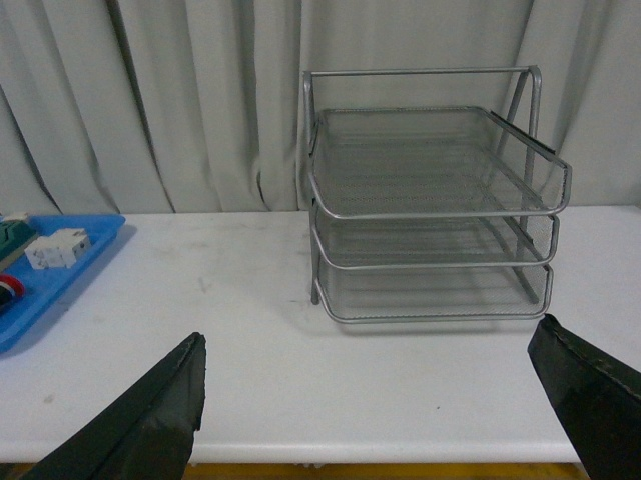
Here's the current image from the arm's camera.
The scene depth at the point at 333,339 is 18.3 inches.
The scene depth at the point at 262,371 is 16.9 inches.
The scene depth at the point at 410,103 is 25.8 inches.
The scene depth at the point at 94,68 is 23.5 inches.
The scene depth at the point at 300,207 is 28.8 inches.
The scene depth at the point at 272,334 is 18.8 inches.
The range from the camera to the point at 302,387 is 16.2 inches.
